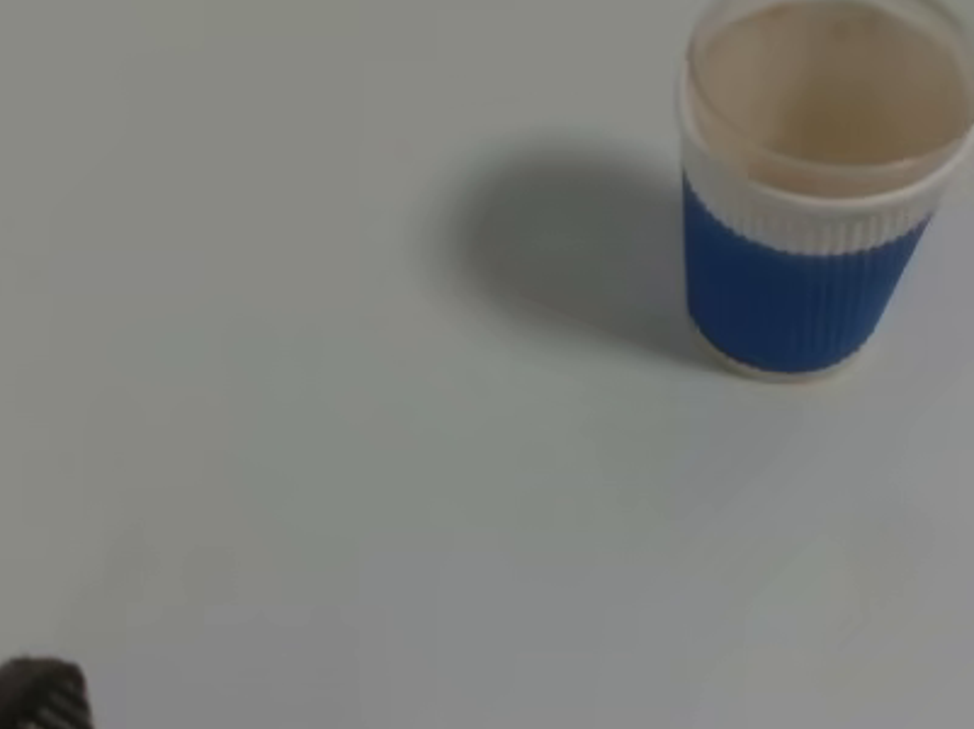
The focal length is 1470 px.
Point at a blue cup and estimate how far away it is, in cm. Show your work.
Pixel: (797, 241)
Edge pixels: (683, 173), (953, 173)
Span in the image = 953 - 683 = 270 px
Real span: about 4.0 cm
Distance = focal length * real span / span in the image = 1470 * 4.0 / 270 = 21.8 cm
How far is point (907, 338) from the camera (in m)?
0.271
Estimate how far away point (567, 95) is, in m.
0.304
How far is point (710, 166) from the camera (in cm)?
22.5
